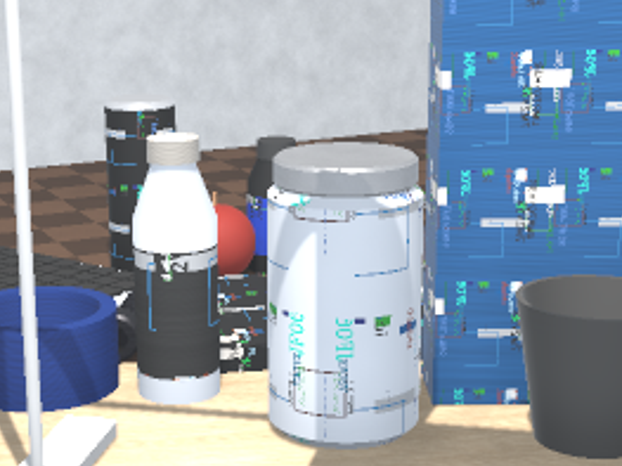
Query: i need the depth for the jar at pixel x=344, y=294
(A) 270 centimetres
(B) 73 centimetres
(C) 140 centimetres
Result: B
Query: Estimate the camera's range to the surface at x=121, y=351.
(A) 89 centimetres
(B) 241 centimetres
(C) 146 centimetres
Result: A
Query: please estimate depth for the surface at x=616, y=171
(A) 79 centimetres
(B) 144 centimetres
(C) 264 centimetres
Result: A
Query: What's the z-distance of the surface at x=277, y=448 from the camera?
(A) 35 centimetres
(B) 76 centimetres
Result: B
